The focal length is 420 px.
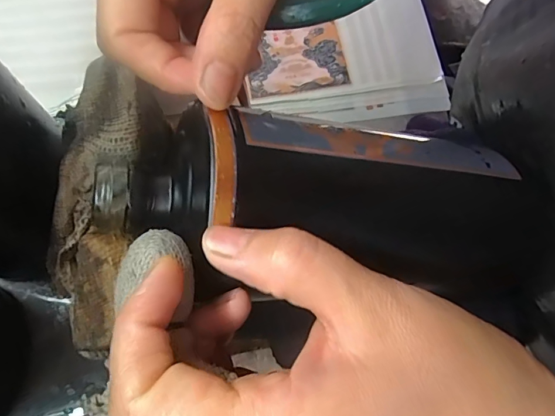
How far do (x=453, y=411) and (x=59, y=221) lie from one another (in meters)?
0.153

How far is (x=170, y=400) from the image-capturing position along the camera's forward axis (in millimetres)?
103

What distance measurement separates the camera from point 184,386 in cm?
10.6

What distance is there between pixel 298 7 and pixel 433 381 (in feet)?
0.428

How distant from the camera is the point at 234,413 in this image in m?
0.105

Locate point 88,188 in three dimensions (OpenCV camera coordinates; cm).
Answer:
(-7.6, -0.8, 16.8)

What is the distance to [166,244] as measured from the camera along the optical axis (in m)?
0.135

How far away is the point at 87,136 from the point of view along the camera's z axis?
6.29 inches

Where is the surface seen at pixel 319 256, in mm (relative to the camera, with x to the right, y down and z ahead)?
(12, 14, 121)

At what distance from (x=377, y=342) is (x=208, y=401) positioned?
0.048m

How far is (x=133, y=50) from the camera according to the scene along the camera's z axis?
0.474 ft

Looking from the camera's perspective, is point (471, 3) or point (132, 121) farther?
point (471, 3)

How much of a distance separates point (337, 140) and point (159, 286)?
89 millimetres

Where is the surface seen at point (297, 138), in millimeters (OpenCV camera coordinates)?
(7, -26, 157)

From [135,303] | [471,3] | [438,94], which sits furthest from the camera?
[471,3]

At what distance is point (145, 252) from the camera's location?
0.433 ft

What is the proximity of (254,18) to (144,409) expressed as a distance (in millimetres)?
122

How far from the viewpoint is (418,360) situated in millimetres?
117

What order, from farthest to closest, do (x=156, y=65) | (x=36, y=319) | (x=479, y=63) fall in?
(x=479, y=63) > (x=36, y=319) > (x=156, y=65)

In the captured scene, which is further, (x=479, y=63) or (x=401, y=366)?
(x=479, y=63)

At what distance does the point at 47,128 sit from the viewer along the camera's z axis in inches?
7.14

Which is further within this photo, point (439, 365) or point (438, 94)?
point (438, 94)

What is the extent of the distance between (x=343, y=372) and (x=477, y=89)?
0.675 ft
